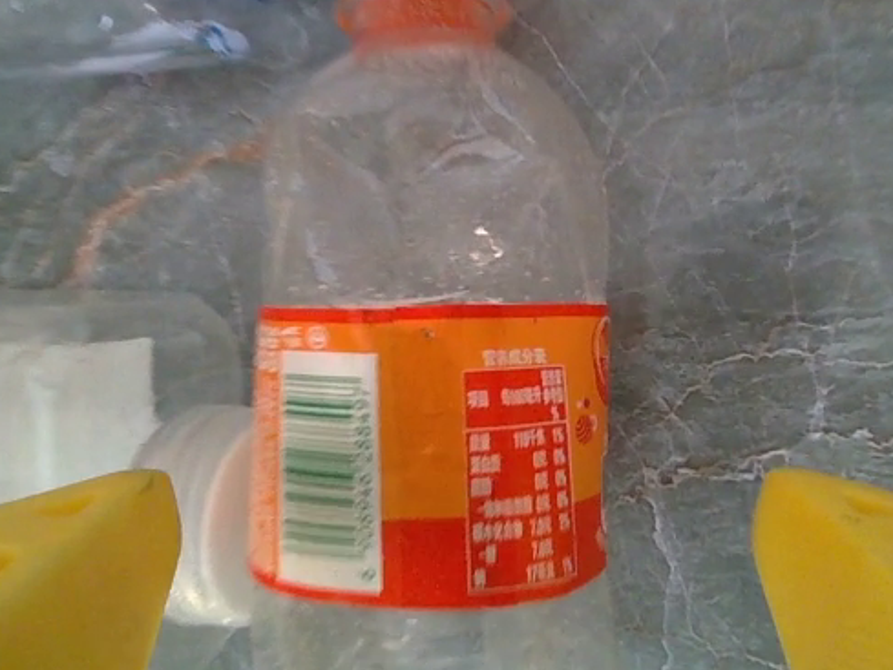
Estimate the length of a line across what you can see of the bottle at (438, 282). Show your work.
Real size ≈ 5.3 cm
Endpoints: (266, 287), (605, 278)
Size in the image = √((605 − 266)² + (287 − 278)²) = 339 px
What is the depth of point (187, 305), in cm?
17.3
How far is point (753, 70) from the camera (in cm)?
13.4
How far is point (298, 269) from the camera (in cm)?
10.4
